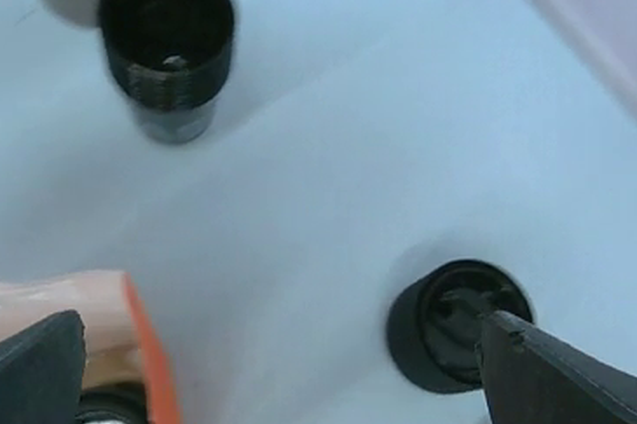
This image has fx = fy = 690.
Question: distance camera the black round lid near column 435, row 323
Measure in centimetres.
Answer: 47.9 centimetres

Question: how much further does the gripper need to advance to be level with the lidless black cup
Measure in centimetres.
Answer: 35.3 centimetres

Question: is the black round lid near column 435, row 323 left of the jaws
Write 1 for yes and 0 for no.
Answer: 0

